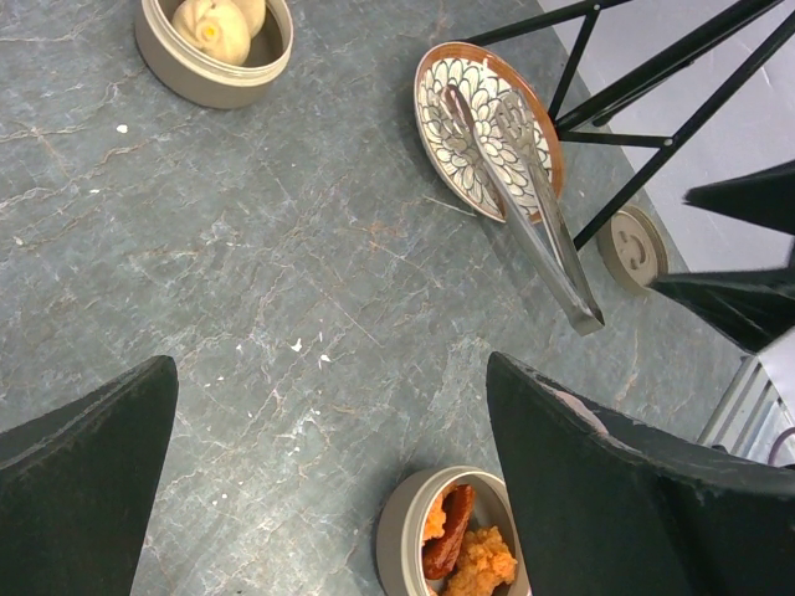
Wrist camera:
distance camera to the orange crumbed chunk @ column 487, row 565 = 39.7 centimetres
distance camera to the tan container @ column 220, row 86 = 39.4 centimetres
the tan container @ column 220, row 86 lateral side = Left
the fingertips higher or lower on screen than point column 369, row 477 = Higher
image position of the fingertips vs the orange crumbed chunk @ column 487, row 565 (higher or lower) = Higher
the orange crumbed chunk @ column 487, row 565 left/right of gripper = Right
